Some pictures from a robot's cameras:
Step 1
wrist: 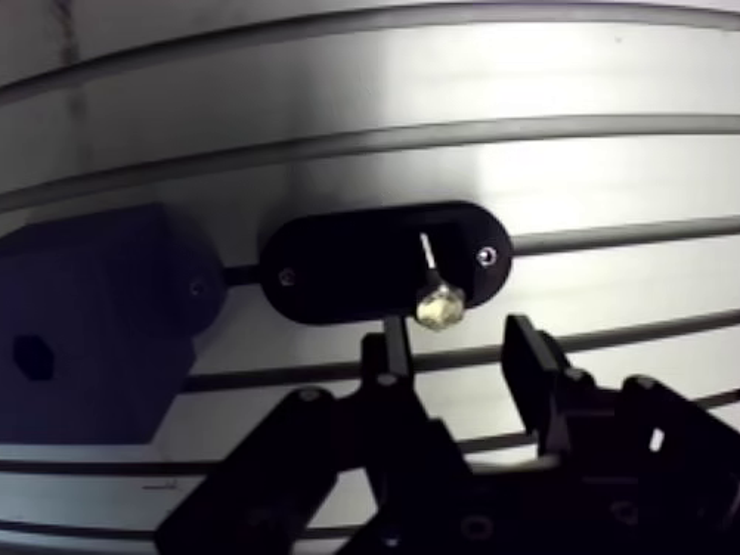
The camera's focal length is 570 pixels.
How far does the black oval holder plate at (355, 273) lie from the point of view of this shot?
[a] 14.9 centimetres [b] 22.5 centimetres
[b]
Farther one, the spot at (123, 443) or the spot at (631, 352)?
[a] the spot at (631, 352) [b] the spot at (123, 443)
[a]
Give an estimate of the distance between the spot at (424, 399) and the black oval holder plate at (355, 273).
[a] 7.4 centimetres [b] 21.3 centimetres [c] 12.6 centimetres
[a]
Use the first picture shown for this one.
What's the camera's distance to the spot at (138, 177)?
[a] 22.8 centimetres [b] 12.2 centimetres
[a]
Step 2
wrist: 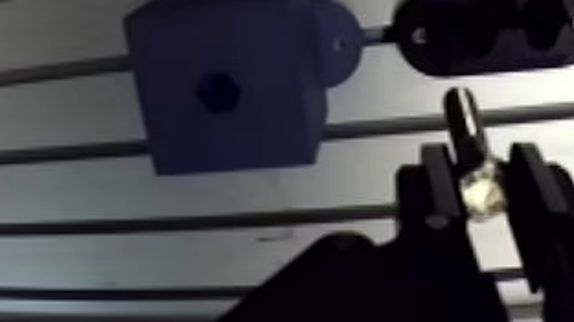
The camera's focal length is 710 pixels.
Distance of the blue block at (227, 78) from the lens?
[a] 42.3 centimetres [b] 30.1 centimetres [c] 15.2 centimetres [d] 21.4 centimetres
[b]
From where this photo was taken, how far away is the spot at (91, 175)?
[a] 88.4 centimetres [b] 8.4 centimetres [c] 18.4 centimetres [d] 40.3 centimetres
[d]
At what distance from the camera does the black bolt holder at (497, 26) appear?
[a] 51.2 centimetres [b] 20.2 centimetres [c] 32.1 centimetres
[c]
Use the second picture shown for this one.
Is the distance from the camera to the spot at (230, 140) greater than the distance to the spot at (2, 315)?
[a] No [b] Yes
[a]
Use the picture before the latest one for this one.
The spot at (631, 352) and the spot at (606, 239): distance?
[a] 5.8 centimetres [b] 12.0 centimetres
[a]
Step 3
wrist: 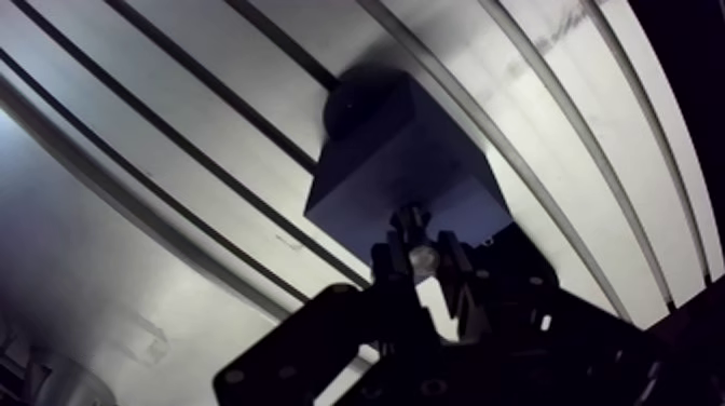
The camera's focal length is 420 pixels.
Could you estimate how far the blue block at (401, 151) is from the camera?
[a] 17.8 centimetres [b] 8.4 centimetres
[a]
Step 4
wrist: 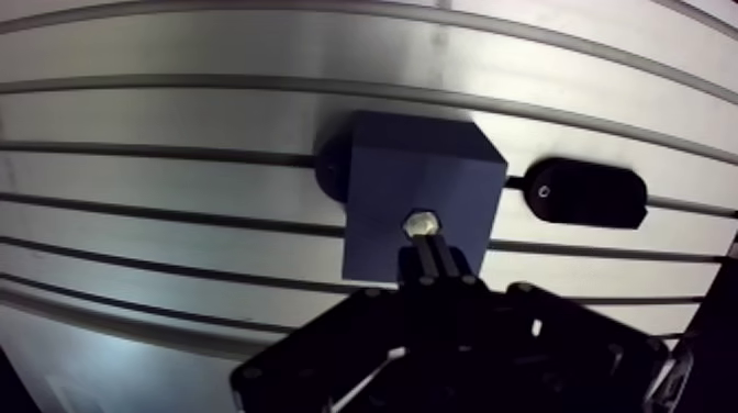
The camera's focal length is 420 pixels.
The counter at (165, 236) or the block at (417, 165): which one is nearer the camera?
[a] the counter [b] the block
[b]
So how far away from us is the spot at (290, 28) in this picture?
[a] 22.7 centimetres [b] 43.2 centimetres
[a]
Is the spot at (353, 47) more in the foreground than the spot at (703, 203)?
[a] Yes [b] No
[a]
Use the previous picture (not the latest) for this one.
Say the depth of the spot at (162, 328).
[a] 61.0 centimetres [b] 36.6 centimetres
[b]
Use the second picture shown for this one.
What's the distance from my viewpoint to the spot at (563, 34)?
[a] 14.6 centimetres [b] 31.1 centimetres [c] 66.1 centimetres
[b]
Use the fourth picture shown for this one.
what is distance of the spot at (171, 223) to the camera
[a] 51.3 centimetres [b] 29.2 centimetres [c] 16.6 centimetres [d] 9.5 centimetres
[b]
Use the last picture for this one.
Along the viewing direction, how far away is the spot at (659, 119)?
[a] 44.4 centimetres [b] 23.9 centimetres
[b]
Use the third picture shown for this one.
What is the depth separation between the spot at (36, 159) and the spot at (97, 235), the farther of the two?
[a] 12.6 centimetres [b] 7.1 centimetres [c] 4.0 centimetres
[c]
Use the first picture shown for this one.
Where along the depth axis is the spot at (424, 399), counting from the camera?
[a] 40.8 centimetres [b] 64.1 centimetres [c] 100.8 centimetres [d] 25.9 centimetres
[d]
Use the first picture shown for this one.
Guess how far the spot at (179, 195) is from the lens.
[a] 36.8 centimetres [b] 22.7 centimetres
[b]
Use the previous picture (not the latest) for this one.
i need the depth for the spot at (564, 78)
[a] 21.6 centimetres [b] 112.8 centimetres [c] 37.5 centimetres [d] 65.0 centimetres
[a]
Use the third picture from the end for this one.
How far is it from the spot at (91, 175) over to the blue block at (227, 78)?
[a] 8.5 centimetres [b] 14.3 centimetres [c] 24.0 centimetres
[b]
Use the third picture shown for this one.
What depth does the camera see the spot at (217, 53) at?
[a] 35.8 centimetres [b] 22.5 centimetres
[b]
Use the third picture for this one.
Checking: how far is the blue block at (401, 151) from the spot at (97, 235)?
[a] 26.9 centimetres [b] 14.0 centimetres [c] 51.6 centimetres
[a]
